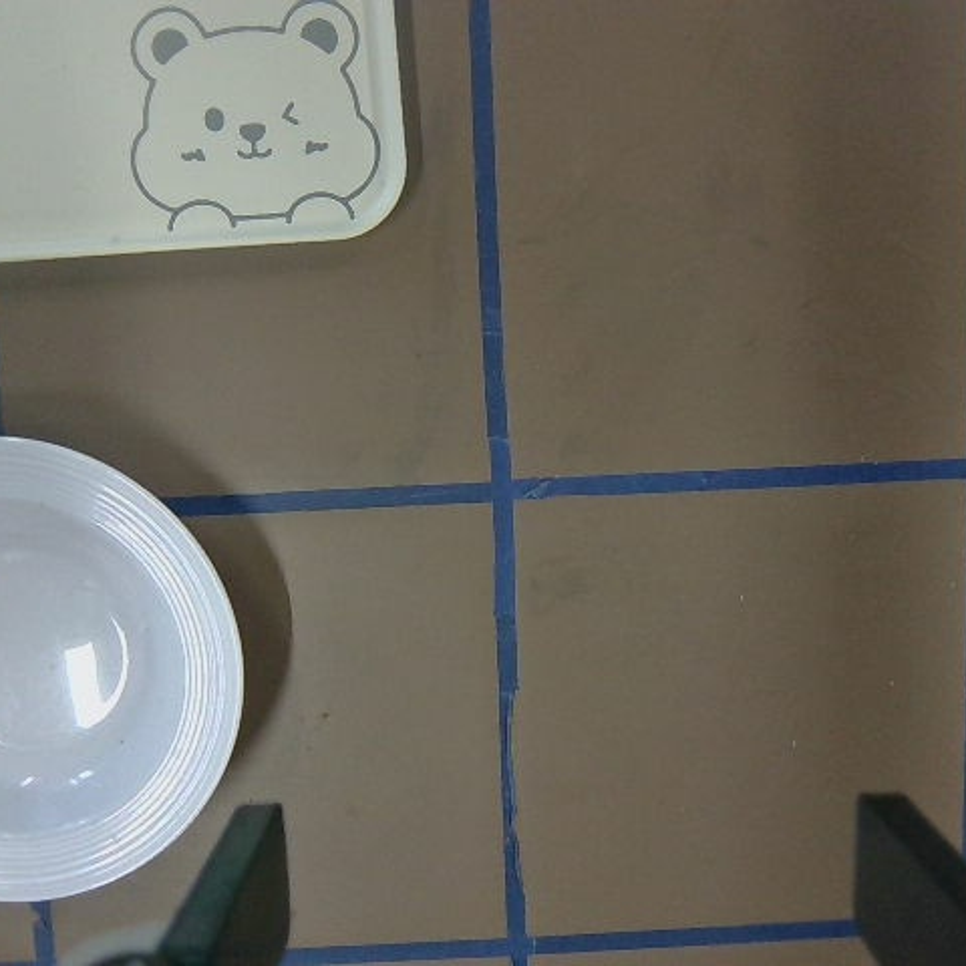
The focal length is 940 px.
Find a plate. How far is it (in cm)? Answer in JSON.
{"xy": [45, 642], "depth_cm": 46.5}
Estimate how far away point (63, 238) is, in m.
0.446
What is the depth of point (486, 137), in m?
0.446
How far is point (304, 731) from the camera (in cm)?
47.8
